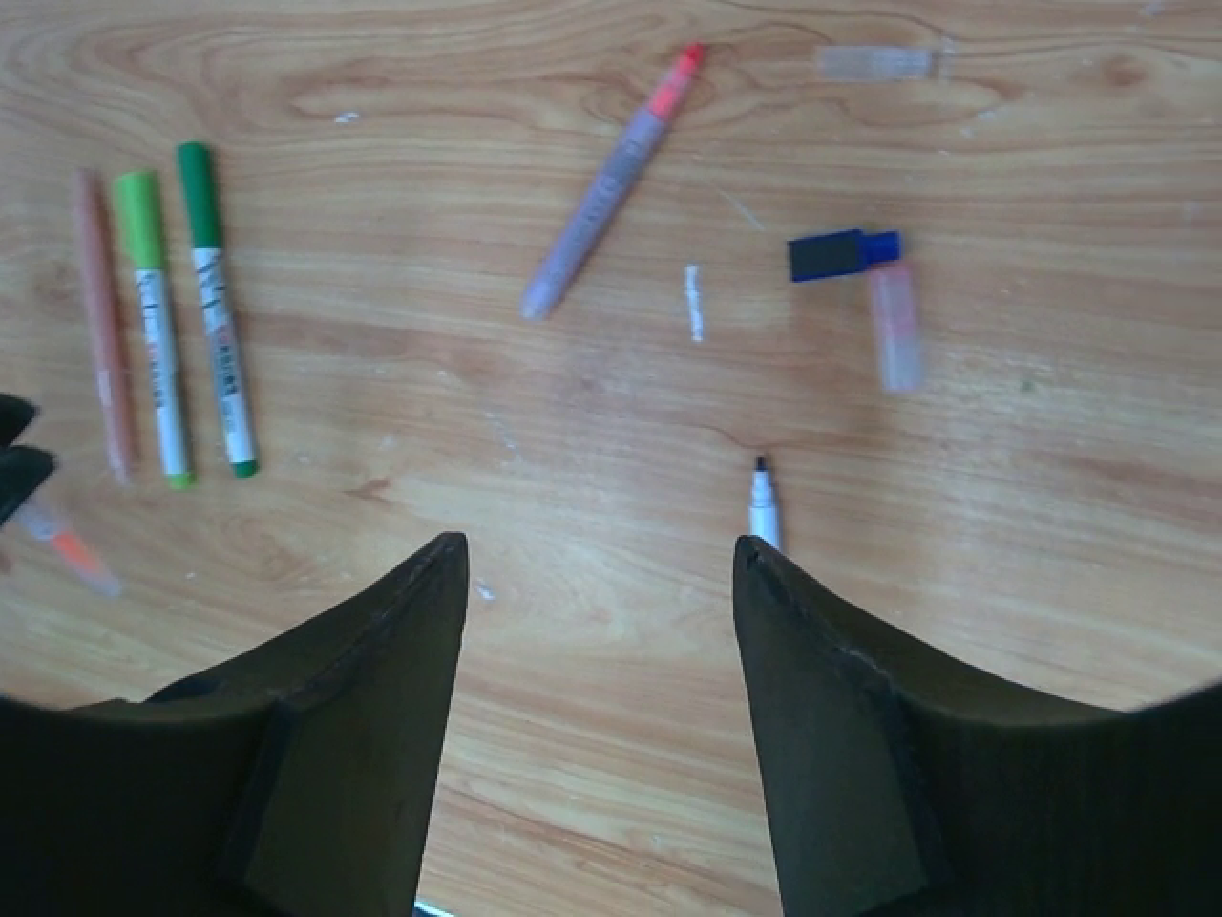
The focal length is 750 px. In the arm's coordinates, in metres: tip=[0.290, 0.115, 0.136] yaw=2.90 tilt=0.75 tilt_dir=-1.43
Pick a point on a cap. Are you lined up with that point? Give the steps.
Cap: at (138, 191)
Where the gripper would land if lowered vertically: (700, 448)
Gap right in the picture ≈ -0.246 m
Gap up in the picture ≈ 0.098 m
Picture right, in the arm's axes = (cos(yaw), sin(yaw)) = (cos(2.90), sin(2.90)) = (-0.971, 0.239)
Picture up, in the arm's axes = (-sin(yaw), cos(yaw)) = (-0.239, -0.971)
Move = gap right × picture right + gap up × picture up = -0.246 × (-0.971, 0.239) + 0.098 × (-0.239, -0.971) = (0.215, -0.154) m
New position = tip + move = (0.290, 0.115) + (0.215, -0.154) = (0.505, -0.039) m
Length of the move = √(0.215² + (-0.154)²) = 0.264 m
Lined up (within 0.02 m)? 0.264 ≥ 0.02, so no
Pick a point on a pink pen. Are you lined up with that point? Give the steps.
Pink pen: at (621, 170)
Where the gripper would land if lowered vertically: (700, 448)
Gap right in the picture ≈ -0.027 m
Gap up in the picture ≈ 0.093 m
Picture right, in the arm's axes = (cos(yaw), sin(yaw)) = (cos(2.90), sin(2.90)) = (-0.971, 0.239)
Picture up, in the arm's axes = (-sin(yaw), cos(yaw)) = (-0.239, -0.971)
Move = gap right × picture right + gap up × picture up = -0.027 × (-0.971, 0.239) + 0.093 × (-0.239, -0.971) = (0.004, -0.097) m
New position = tip + move = (0.290, 0.115) + (0.004, -0.097) = (0.294, 0.018) m
Length of the move = √(0.004² + (-0.097)²) = 0.097 m
Lined up (within 0.02 m)? 0.097 ≥ 0.02, so no
